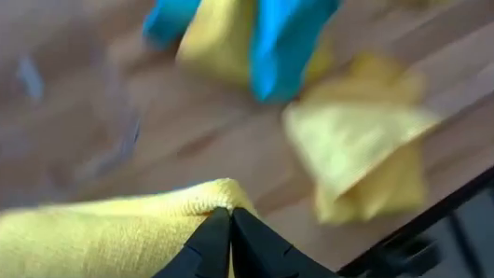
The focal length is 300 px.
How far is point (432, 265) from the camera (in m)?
0.347
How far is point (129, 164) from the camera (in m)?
0.330
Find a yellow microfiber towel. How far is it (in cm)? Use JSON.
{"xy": [356, 124], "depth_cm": 31.7}
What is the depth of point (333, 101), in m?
0.328
